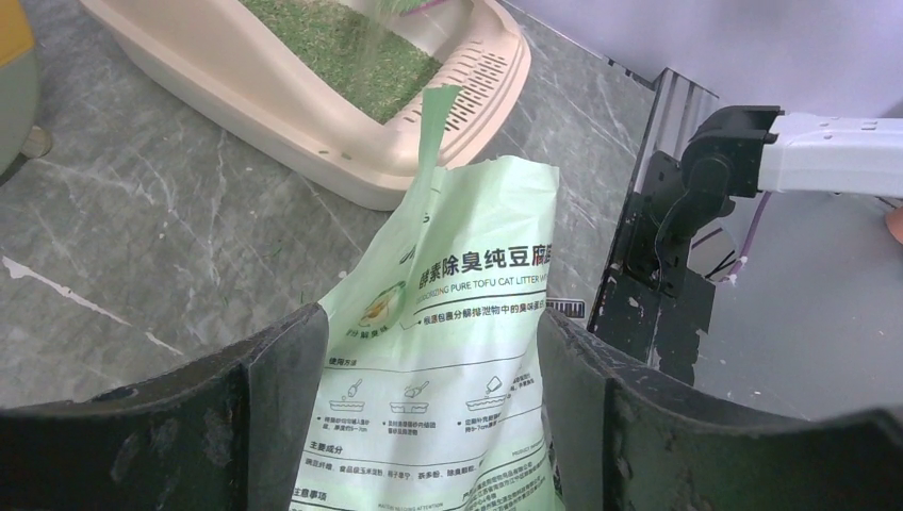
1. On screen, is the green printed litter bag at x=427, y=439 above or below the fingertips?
below
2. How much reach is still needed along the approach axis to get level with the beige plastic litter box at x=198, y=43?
24.6 centimetres
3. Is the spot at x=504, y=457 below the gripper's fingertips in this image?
yes
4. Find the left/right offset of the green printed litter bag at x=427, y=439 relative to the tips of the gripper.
0.6 centimetres left
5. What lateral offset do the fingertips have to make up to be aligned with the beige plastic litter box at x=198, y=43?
17.8 centimetres left
